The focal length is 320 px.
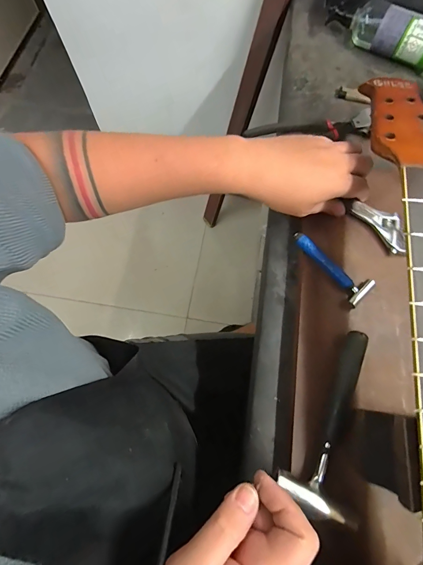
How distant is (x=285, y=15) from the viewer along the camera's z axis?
62.6 centimetres

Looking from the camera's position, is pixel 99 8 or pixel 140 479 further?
pixel 99 8

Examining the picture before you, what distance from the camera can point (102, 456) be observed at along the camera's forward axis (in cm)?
23.1

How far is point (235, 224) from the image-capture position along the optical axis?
1.264 metres

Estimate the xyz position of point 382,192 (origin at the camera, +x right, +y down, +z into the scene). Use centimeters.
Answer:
(23.4, -12.3, 41.6)

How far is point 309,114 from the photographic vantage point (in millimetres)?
485

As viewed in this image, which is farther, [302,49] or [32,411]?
[302,49]

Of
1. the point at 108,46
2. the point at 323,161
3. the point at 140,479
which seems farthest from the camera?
the point at 108,46

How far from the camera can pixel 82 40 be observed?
0.929m

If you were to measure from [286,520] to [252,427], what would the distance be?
0.135m

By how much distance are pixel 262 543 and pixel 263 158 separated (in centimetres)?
33.2

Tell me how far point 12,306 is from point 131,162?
7.43 inches

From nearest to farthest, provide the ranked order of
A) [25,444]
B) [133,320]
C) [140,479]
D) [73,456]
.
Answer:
[25,444]
[73,456]
[140,479]
[133,320]

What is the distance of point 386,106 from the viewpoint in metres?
0.348

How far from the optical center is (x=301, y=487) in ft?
0.963

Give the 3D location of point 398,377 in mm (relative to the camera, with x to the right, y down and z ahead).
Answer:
(205, 103, 342)

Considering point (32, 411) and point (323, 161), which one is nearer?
point (32, 411)

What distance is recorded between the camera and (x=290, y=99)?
0.507 m

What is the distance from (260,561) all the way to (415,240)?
0.271m

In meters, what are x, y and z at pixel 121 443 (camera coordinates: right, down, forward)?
(-0.067, 0.121, 0.248)

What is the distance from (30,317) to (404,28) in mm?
666

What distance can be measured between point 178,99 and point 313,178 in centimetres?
94.5

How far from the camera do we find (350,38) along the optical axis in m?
0.540
